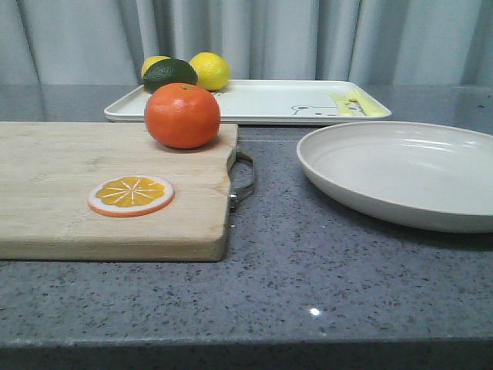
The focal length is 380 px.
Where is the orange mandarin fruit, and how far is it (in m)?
(179, 116), 0.328 m
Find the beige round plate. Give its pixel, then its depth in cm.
(455, 164), 35.4 cm
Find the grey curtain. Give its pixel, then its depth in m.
(367, 43), 0.735 m
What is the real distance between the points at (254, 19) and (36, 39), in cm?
43.5
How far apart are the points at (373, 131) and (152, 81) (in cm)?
33.5
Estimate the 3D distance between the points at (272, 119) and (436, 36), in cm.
49.7
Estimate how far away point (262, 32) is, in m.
0.791
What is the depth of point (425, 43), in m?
0.769
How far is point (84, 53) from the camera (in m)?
0.729
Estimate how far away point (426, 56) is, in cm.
77.3
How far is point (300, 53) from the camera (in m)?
0.733
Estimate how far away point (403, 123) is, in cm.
39.5
